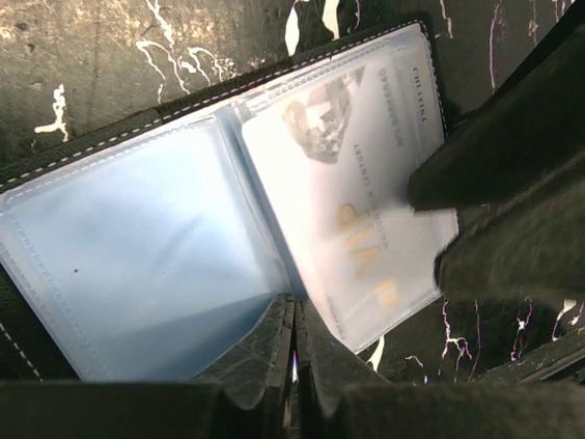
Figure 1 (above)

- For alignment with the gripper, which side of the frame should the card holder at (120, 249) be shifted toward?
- right
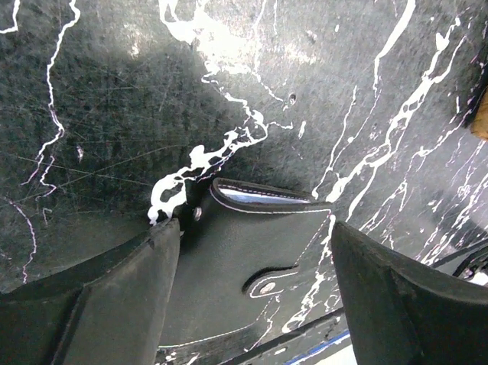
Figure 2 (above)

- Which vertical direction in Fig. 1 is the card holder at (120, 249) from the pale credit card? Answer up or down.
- down
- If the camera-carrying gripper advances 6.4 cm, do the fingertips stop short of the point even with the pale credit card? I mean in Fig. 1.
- no
